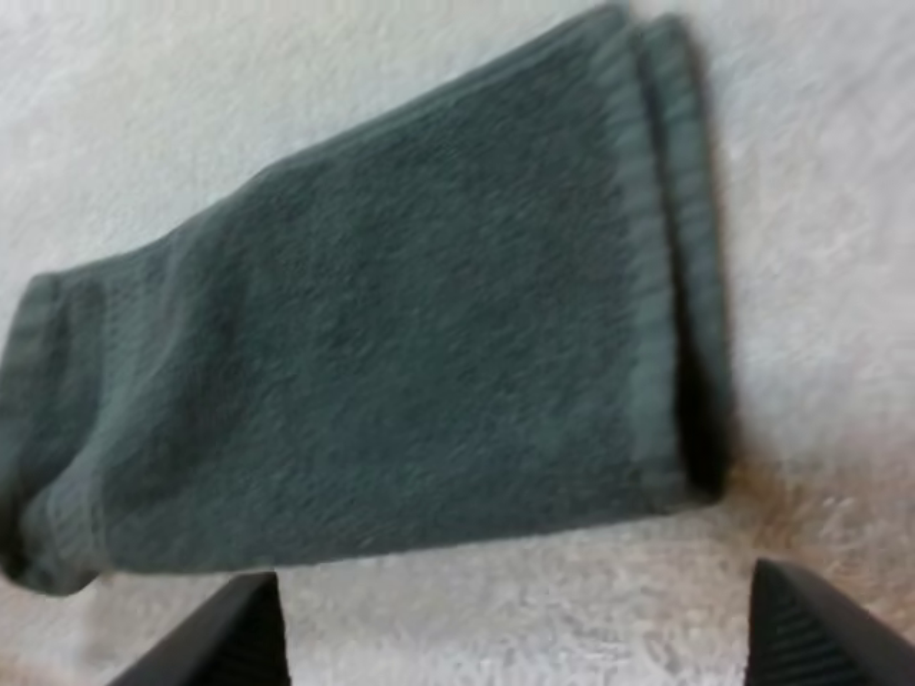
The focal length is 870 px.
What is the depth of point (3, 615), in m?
0.39
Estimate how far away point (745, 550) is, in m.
0.21
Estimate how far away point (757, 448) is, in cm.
20.9
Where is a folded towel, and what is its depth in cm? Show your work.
Location: (372, 370)
Edges: (329, 140), (382, 554)
Size in the image = √((382 - 329)² + (554 - 140)²) = 417 px
Actual size ≈ 14.2 cm
Depth = focal length · actual size / size in the image = 870 · 14.2 / 417 = 29.6 cm
